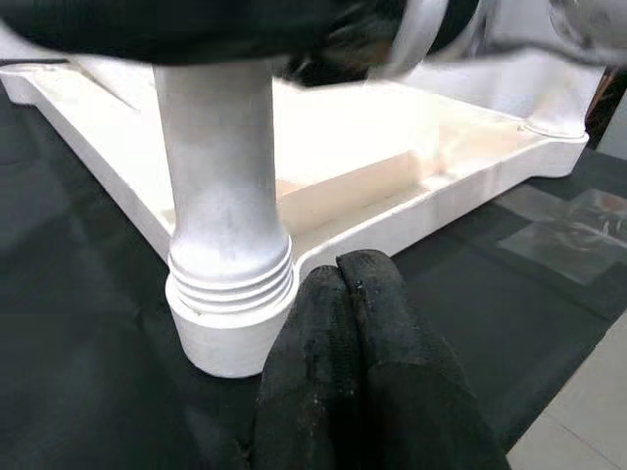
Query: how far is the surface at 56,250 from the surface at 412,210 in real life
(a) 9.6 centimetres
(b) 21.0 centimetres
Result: (b)
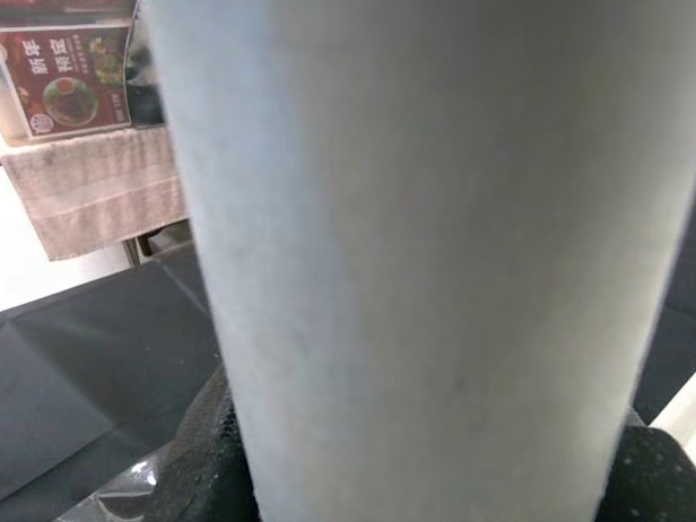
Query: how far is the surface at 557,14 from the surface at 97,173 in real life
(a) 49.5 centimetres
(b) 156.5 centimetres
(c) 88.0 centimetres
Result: (c)
